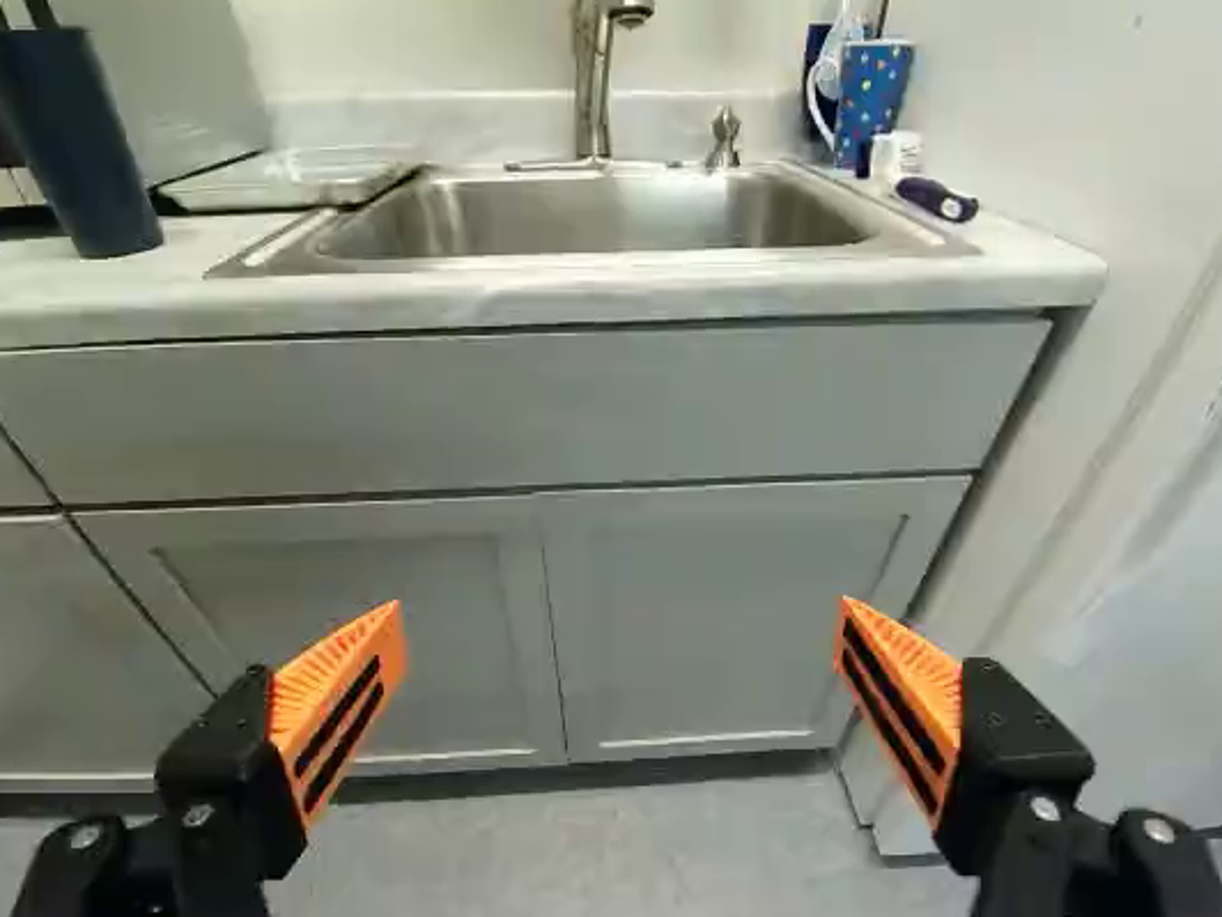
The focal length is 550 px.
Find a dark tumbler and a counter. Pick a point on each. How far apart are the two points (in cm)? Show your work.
Dark tumbler: pixel (74, 148), depth ≈ 40.6 cm
Counter: pixel (550, 295), depth ≈ 40.6 cm
Offset across the image ≈ 38.8 cm
Depth offset = 40.6 - 40.6 = 0.0 cm
Total distance = sqrt(offset across the image^2 + depth offset^2) = sqrt(38.8^2 + 0.0^2) = 38.8 cm
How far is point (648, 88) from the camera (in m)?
0.798
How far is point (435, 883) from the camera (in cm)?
73.7
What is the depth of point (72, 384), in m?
0.417
